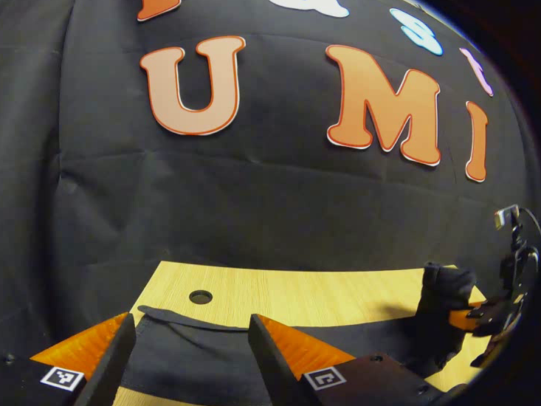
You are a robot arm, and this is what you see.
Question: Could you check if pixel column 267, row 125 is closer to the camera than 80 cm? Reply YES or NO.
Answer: YES

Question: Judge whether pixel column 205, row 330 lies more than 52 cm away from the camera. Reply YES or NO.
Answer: NO

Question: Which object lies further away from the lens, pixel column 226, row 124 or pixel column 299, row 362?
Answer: Pixel column 226, row 124

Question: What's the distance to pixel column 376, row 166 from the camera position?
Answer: 50.2 cm

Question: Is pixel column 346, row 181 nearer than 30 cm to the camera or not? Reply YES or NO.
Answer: NO

